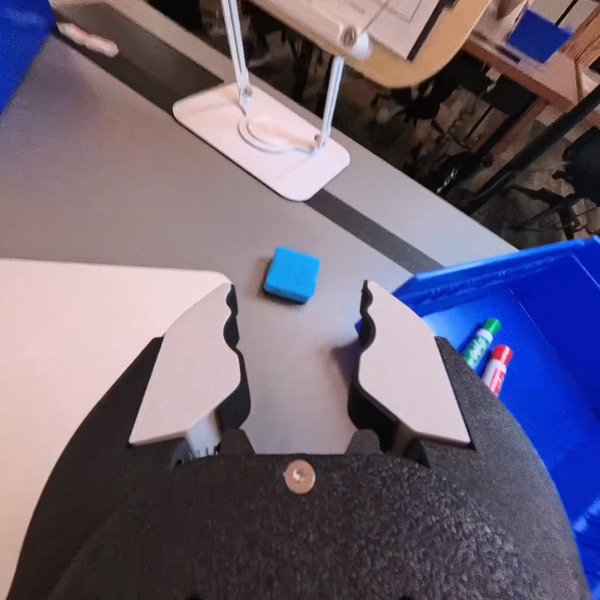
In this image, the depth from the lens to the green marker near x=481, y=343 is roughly 27.9 cm.
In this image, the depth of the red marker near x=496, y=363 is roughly 27.4 cm.
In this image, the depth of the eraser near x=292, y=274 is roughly 25.2 cm.
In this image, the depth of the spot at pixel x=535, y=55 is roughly 110.0 cm.
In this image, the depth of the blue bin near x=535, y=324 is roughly 34.0 cm.
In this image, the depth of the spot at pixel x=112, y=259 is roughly 23.1 cm.
